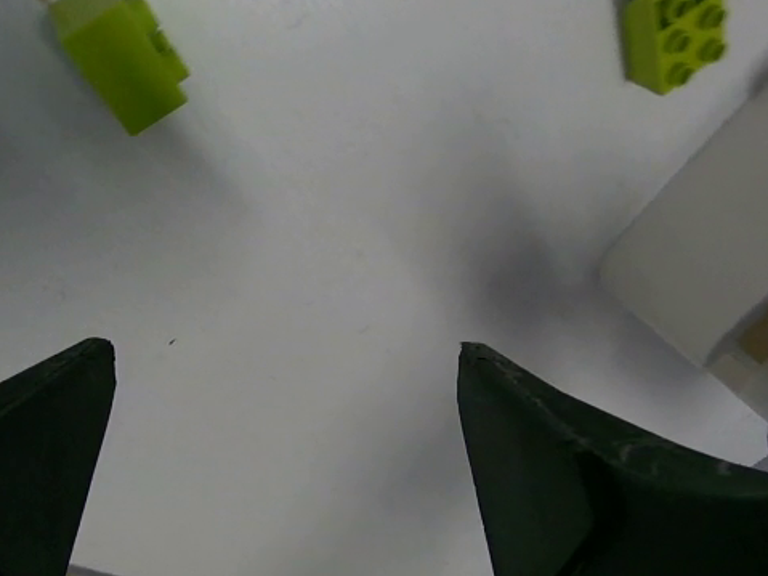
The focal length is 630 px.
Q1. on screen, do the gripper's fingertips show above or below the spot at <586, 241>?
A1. below

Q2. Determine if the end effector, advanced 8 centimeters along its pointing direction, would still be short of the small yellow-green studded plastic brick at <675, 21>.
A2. yes

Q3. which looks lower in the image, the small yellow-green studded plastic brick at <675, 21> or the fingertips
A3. the fingertips

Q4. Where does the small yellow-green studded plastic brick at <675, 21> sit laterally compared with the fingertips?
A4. 15 centimeters right

